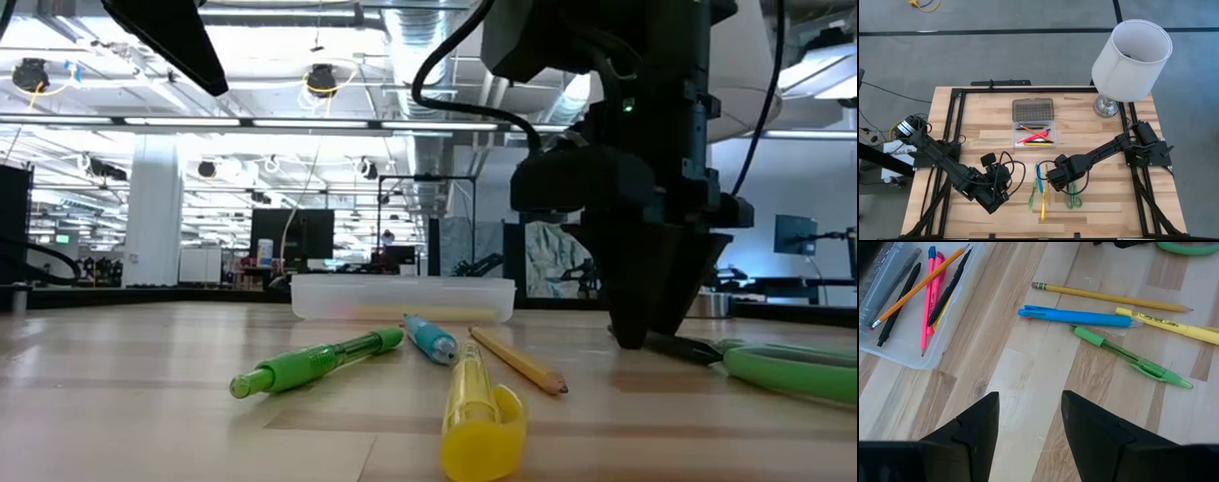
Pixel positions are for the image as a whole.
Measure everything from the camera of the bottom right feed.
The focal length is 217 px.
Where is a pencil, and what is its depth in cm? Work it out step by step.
Location: (1110, 296)
Endpoints: (1031, 285), (1190, 310)
Size in pixels = sqrt((1190 - 1031)^2 + (310 - 285)^2) = 161 px
Actual size ≈ 19.1 cm
Distance = focal length * actual size / size in pixels = 217 * 19.1 / 161 = 25.7 cm
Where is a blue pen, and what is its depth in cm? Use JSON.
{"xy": [1077, 317], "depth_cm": 26.1}
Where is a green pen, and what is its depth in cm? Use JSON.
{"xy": [1130, 356], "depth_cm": 24.0}
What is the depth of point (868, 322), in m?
0.311
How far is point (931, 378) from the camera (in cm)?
29.1
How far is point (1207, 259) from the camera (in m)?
0.256
